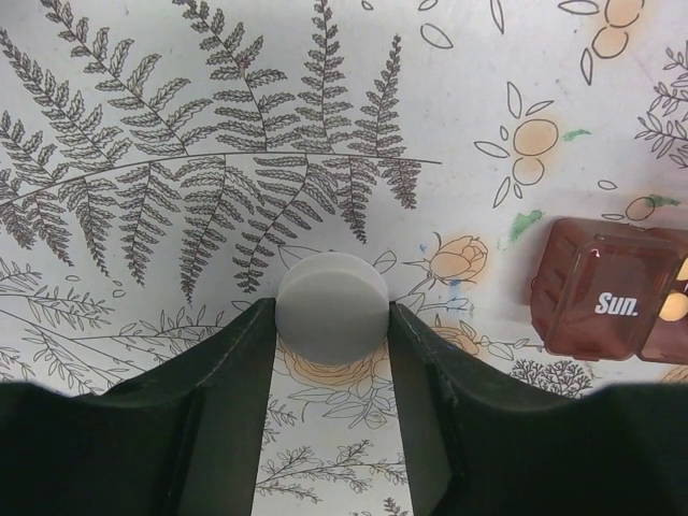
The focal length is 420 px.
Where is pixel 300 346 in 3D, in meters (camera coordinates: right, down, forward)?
(-0.012, 0.029, 0.145)

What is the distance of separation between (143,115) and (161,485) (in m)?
0.10

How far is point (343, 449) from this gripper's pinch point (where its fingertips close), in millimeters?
73

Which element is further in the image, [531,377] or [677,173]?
[531,377]

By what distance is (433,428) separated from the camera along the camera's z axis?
0.266 ft

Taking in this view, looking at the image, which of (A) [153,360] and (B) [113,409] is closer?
(B) [113,409]

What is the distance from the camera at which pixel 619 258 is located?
4.47 inches

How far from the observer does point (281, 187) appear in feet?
0.44

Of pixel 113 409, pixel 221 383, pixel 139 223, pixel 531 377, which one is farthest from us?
pixel 531 377

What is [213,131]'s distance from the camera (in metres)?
0.13

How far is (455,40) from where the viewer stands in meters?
0.11

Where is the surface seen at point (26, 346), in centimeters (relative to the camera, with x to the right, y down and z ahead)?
(-12.3, 3.4, 16.5)

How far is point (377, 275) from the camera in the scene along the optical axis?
0.14 metres

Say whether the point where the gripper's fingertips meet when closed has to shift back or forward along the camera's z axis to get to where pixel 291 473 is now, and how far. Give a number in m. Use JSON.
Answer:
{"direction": "forward", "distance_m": 0.042}

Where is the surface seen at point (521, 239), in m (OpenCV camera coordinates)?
(0.061, -0.007, 0.137)

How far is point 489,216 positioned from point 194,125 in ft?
0.31

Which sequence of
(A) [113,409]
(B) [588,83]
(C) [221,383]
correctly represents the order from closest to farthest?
(A) [113,409]
(C) [221,383]
(B) [588,83]

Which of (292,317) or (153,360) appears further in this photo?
(153,360)

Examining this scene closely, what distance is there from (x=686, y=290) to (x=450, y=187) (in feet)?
0.27

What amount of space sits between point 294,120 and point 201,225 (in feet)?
0.15

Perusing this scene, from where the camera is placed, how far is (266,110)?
12.3cm

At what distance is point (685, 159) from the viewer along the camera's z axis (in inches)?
4.89

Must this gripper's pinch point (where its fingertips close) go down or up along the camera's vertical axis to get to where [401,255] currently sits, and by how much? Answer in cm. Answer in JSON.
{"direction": "up", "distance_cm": 2.0}

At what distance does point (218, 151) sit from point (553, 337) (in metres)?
0.12

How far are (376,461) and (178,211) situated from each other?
135mm

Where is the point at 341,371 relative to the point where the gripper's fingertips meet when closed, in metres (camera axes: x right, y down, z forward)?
(0.004, 0.025, 0.015)

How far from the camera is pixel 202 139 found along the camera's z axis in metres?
0.13
